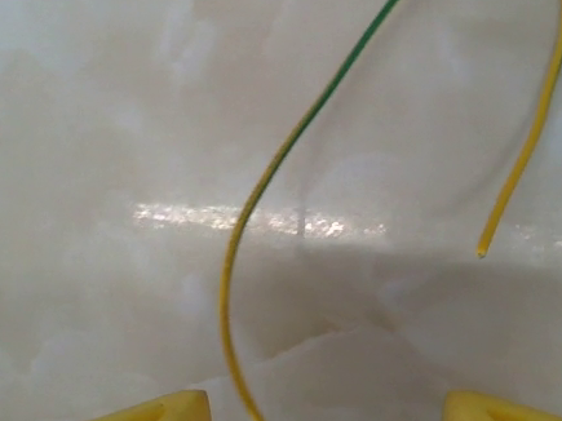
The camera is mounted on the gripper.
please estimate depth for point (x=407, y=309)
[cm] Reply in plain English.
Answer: Point (x=407, y=309) is at a depth of 10.6 cm.
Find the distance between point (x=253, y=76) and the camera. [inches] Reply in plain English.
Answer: The range from the camera to point (x=253, y=76) is 4.3 in.
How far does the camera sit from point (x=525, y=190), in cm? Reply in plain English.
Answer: Measured from the camera, point (x=525, y=190) is 9.6 cm away.
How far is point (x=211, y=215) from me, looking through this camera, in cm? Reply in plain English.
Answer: The depth of point (x=211, y=215) is 11.7 cm.
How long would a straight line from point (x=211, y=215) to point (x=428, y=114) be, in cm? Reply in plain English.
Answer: Straight-line distance, point (x=211, y=215) to point (x=428, y=114): 5.2 cm.
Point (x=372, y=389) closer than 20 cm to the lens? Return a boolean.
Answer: true
